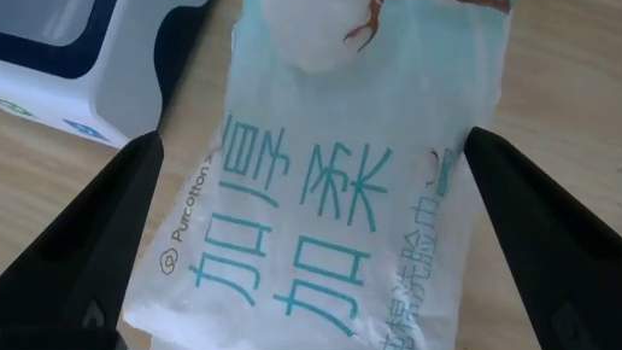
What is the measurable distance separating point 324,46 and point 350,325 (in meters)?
0.087

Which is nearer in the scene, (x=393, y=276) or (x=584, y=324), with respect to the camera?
(x=584, y=324)

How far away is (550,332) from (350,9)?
10.5cm

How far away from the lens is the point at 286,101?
0.415 ft

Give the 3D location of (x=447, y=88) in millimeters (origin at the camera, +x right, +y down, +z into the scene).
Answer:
(44, -28, 130)

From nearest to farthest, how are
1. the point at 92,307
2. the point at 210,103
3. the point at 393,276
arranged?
1. the point at 92,307
2. the point at 393,276
3. the point at 210,103

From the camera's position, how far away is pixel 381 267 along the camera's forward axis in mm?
119

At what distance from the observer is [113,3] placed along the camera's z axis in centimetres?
15.2

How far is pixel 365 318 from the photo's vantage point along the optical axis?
118 mm

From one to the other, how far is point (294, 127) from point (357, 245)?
0.135 feet

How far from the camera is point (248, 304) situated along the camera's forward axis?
0.122m

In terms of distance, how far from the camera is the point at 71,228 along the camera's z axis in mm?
82

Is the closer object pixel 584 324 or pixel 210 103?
pixel 584 324

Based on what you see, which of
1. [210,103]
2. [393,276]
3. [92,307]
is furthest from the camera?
[210,103]

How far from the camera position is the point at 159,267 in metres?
0.130

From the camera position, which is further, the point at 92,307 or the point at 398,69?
the point at 398,69

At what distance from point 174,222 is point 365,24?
9.3 centimetres

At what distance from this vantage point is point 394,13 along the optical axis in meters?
0.131

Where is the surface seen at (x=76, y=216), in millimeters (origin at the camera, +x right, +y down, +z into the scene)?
(-52, 9, 84)

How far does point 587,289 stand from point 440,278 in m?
0.047

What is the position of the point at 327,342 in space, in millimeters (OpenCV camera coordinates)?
(5, 50, 120)

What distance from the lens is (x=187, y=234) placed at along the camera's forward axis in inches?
5.05

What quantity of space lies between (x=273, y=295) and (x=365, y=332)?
2.9cm
